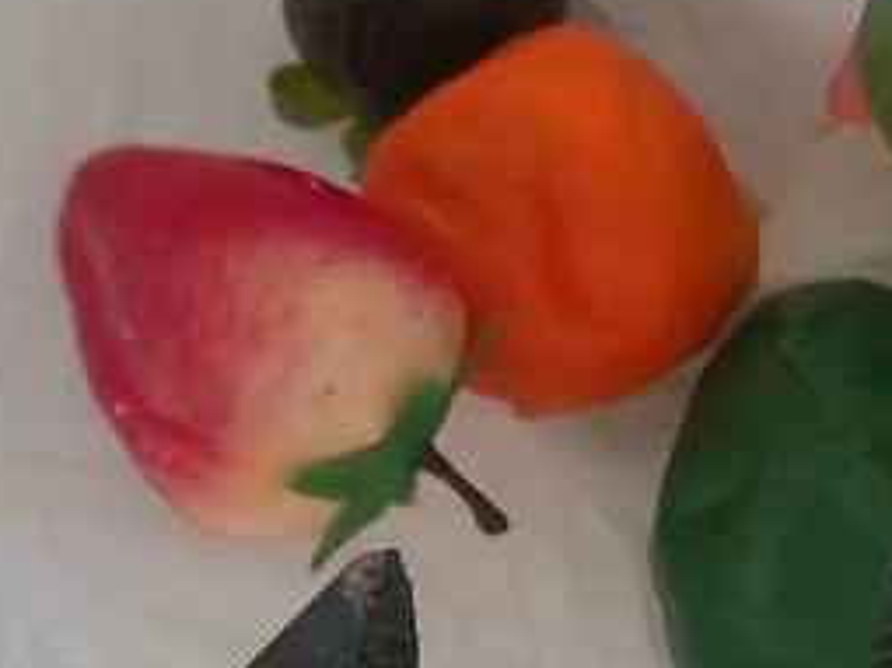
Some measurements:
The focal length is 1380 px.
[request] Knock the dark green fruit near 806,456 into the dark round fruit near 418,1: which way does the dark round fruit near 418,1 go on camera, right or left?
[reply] left
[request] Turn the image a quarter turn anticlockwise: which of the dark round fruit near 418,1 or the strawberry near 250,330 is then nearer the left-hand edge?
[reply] the dark round fruit
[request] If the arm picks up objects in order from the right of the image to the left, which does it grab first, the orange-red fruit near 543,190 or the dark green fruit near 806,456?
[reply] the dark green fruit
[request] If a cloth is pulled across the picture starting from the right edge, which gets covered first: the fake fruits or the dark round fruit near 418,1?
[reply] the fake fruits
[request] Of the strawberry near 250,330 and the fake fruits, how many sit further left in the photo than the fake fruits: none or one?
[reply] one
